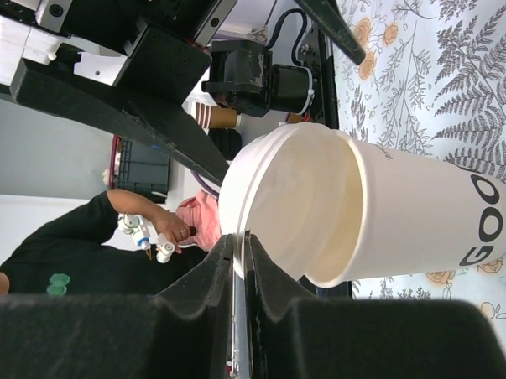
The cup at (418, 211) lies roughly 0.088 metres from the fingertips.
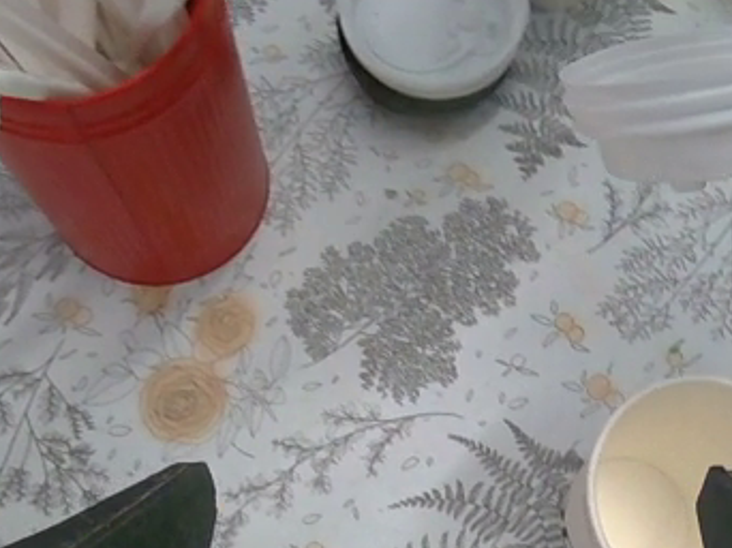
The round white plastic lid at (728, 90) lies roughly 0.116 metres from the fingertips.
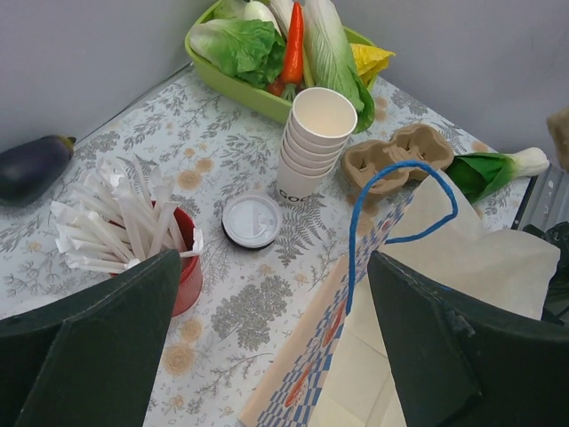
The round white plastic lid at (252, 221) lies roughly 0.406 metres from the fingertips.
